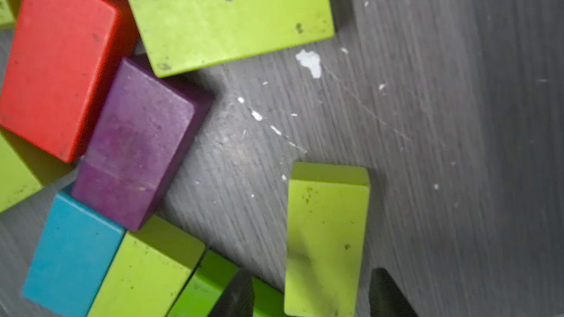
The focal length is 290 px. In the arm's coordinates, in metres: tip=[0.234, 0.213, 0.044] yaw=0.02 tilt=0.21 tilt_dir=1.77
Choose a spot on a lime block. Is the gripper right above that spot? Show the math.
Lime block: pixel (326, 224)
Where the gripper would land: (319, 248)
Error right in the image ≈ 0.002 m
Error up in the image ≈ 0.010 m
Image right, in the arm's axes = (cos(yaw), sin(yaw)) = (cos(0.02), sin(0.02)) = (1.000, 0.020)
Image up, in the arm's axes = (-sin(yaw), cos(yaw)) = (-0.020, 1.000)
Move = error right · image right + error up · image up = 0.002 · (1.000, 0.020) + 0.010 · (-0.020, 1.000) = (0.002, 0.010) m
New position = tip + move = (0.234, 0.213) + (0.002, 0.010) = (0.236, 0.223) m
Length of the move = √(0.002² + 0.010²) = 0.010 m
Lined up (within 0.02 m)? 0.010 < 0.02, so yes
